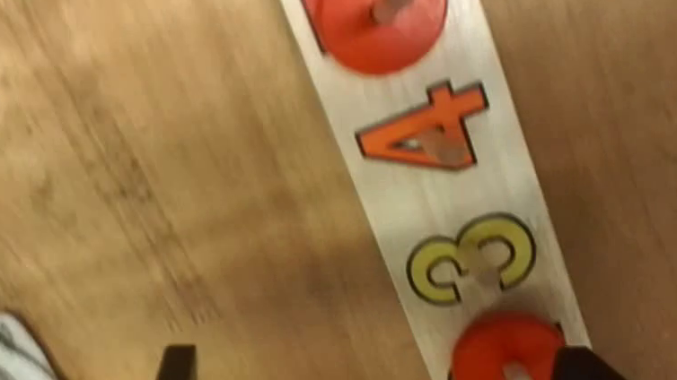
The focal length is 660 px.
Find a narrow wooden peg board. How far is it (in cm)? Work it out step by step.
Pixel: (422, 118)
Edges: (379, 245), (538, 182)
Size in the image = sqrt((538 - 379)^2 + (245 - 182)^2) = 171 px
Actual size ≈ 5.5 cm
Depth = focal length * actual size / size in the image = 660 * 5.5 / 171 = 21.2 cm
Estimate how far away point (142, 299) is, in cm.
25.0
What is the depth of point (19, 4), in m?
0.221
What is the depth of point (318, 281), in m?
0.239
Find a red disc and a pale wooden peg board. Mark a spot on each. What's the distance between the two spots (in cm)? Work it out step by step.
Red disc: pixel (374, 48), depth ≈ 20.5 cm
Pale wooden peg board: pixel (422, 201), depth ≈ 22.2 cm
Offset in the image plane ≈ 4.9 cm
Depth offset = 22.2 - 20.5 = 1.7 cm
Total distance = sqrt(offset in the image plane^2 + depth offset^2) = sqrt(4.9^2 + 1.7^2) = 5.2 cm
